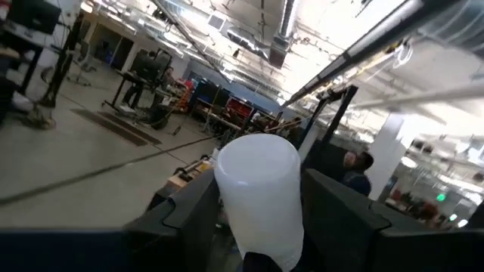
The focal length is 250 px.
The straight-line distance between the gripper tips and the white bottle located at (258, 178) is 2.5 cm.
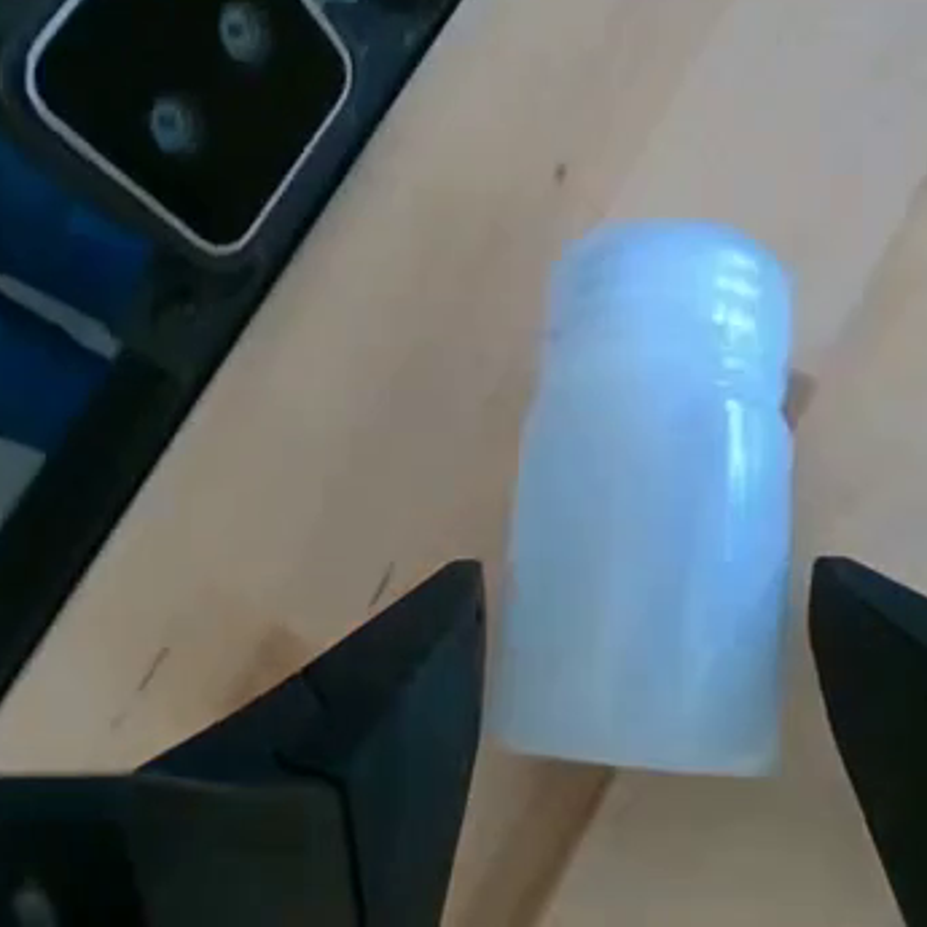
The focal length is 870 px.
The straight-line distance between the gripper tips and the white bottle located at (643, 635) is 1.6 cm.
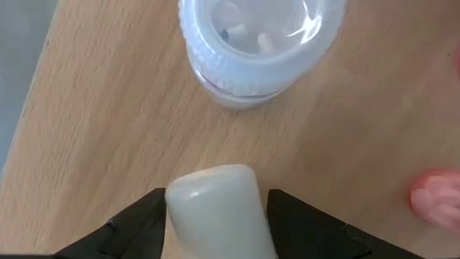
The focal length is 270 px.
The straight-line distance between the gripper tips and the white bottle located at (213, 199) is 1.3 cm.
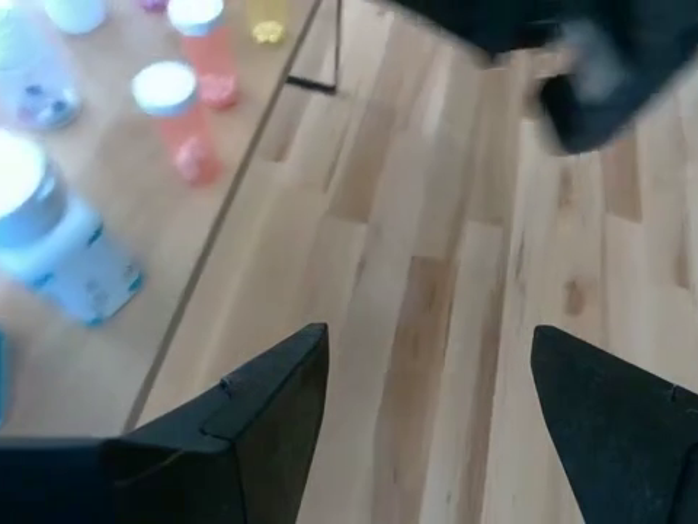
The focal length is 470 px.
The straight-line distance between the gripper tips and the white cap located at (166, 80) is 18.3 cm.
